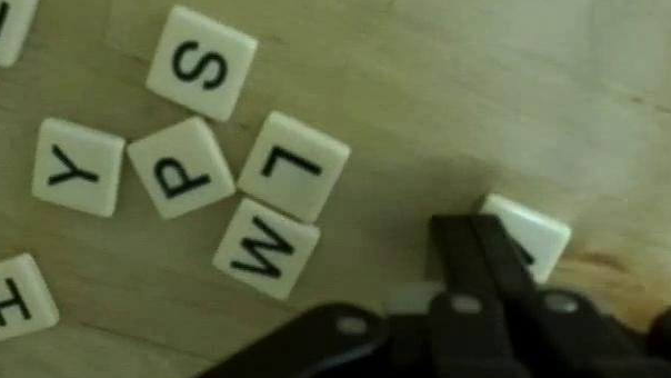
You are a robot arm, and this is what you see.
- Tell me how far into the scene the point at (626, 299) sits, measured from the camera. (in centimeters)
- 17.7 cm
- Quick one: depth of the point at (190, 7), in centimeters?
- 16.6 cm
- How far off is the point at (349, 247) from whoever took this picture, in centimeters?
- 18.1 cm
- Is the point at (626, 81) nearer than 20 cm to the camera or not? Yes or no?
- Yes
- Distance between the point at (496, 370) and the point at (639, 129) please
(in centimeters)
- 8.1 cm
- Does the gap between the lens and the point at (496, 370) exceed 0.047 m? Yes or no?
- Yes
